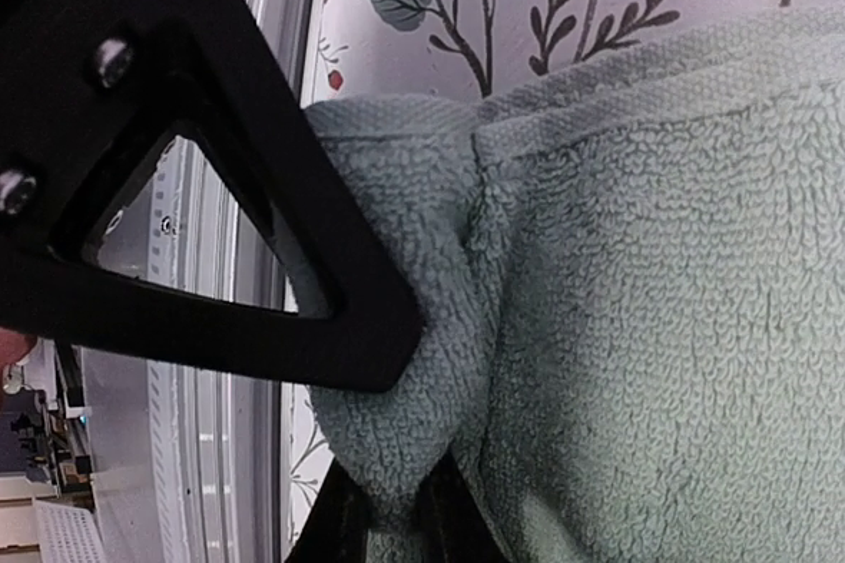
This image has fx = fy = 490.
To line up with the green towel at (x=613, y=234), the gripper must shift right.
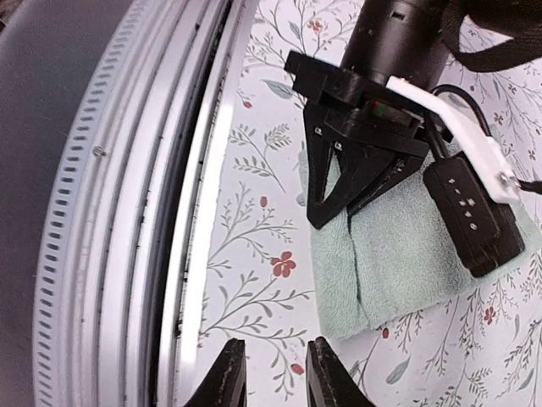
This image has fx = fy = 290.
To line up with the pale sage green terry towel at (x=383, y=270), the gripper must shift right.
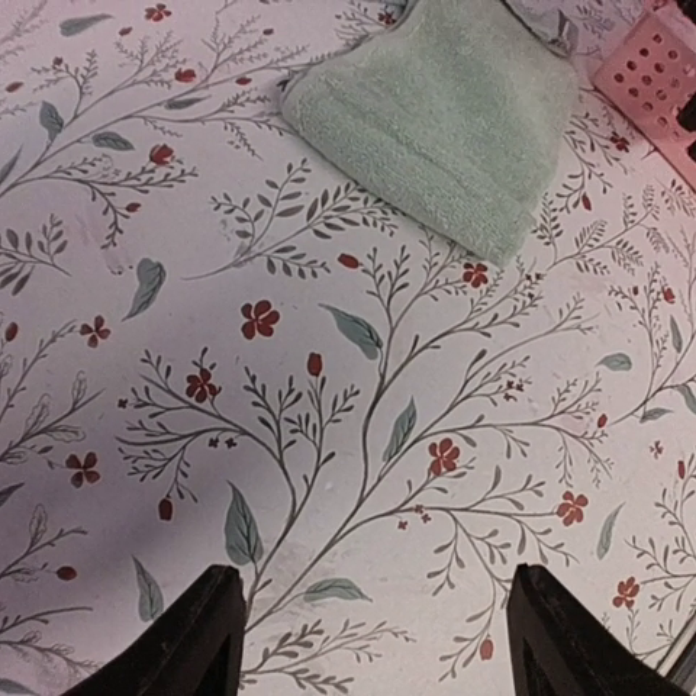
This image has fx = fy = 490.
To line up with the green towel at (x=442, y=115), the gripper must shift right.
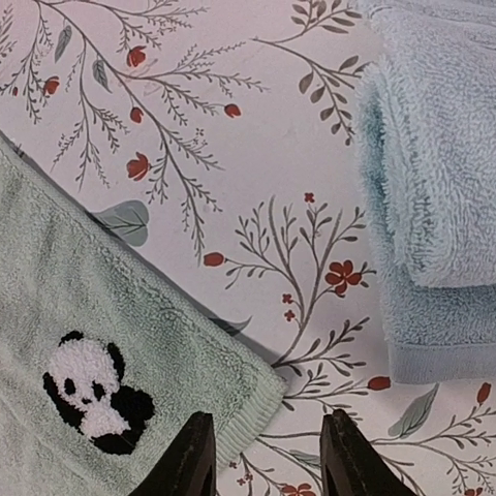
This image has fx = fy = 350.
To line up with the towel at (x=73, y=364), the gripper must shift left.
